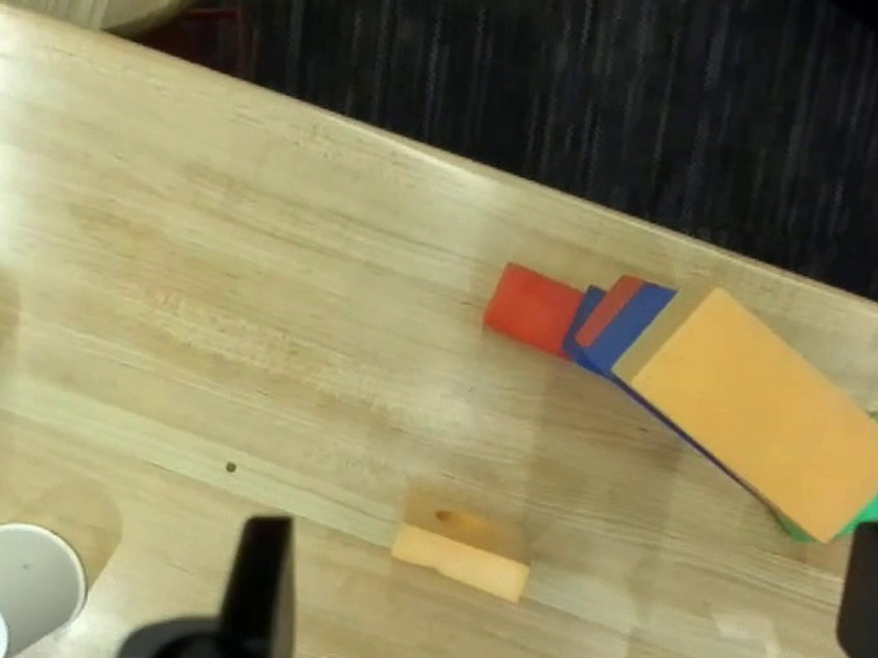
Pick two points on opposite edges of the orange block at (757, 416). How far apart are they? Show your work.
True size ≈ 3.7 cm
Opposite edges: (718, 462), (806, 360)
Size in pixels = sqrt((806 - 718)^2 + (462 - 360)^2) = 135 px
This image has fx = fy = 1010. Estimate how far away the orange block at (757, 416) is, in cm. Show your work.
Distance = focal length * true size / size in pixels = 1010 * 3.7 / 135 = 27.7 cm
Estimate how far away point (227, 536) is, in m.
0.65
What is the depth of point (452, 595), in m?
0.65
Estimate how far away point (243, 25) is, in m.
1.53
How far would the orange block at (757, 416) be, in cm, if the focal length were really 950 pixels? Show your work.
Distance = focal length * true size / size in pixels = 950 * 3.7 / 135 = 26.0 cm
